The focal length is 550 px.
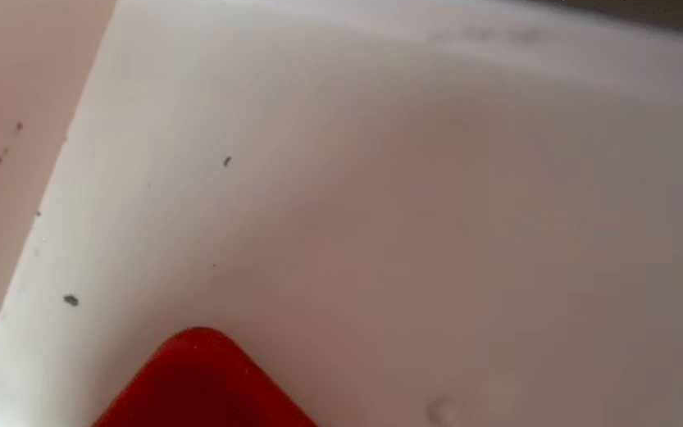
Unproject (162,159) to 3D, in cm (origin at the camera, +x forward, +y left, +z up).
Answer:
(10.9, 3.6, 1.1)

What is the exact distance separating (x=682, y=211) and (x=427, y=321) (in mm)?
44

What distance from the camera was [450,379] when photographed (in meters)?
0.111

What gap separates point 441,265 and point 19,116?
0.081m

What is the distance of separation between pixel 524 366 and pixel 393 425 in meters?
0.025

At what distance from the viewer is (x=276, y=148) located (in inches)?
4.35

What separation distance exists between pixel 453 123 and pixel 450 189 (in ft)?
0.037

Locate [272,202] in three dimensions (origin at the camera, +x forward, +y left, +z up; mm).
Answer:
(110, 14, 2)

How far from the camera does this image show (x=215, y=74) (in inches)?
4.33

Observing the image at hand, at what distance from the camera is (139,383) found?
0.088 metres

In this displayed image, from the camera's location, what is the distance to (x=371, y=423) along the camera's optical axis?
11.0 cm

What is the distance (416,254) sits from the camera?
0.365ft

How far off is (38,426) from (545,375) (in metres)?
0.103

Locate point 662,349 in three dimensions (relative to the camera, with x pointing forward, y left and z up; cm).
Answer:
(11.3, -5.3, -2.3)

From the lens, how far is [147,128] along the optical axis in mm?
109

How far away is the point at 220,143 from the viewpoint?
110mm

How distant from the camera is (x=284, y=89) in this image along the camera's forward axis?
4.36 inches

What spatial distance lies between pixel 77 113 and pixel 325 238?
0.186ft
